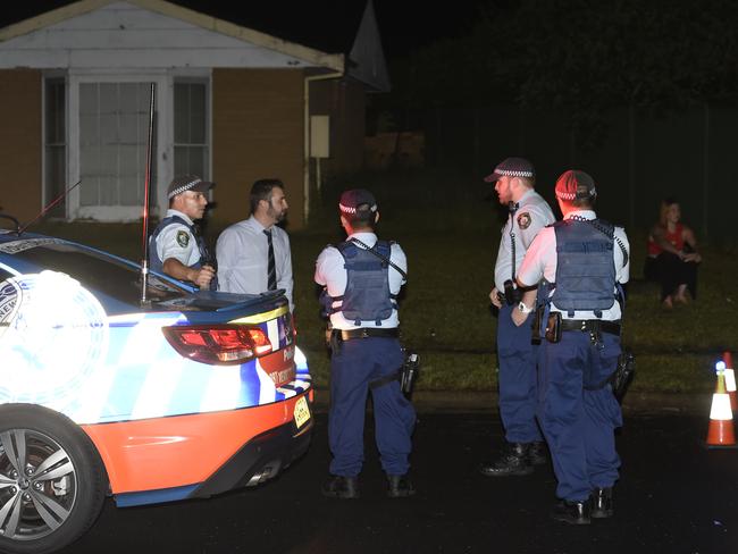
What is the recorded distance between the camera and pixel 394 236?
21500mm

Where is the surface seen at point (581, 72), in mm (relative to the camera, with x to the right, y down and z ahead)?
(3837, -3693, 24125)

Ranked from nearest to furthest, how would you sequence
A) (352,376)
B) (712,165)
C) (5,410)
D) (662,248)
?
(5,410) < (352,376) < (662,248) < (712,165)

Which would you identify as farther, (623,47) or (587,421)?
(623,47)

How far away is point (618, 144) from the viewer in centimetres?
2398

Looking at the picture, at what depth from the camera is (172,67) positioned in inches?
850

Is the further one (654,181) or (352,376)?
(654,181)

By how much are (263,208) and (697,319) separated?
6.57m

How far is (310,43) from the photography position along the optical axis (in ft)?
73.5

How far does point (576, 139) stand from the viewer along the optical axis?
25.1 metres

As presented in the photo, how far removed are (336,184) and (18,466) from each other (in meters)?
17.7

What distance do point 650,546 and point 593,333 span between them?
1095 millimetres

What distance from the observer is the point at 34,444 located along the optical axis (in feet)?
19.9

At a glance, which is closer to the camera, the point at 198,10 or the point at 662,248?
the point at 662,248

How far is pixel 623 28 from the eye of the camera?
23.4m

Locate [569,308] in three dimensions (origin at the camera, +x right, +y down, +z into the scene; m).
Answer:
(1.02, 0.16, 6.80)

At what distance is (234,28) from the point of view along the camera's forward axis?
2128 cm

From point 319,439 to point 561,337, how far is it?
2738 millimetres

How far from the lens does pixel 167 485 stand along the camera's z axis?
6047mm

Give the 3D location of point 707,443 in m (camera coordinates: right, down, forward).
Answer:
(2.22, 1.09, 8.78)

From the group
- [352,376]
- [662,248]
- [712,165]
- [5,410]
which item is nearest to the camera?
[5,410]

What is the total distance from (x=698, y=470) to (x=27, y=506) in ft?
13.4

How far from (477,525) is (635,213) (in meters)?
17.2
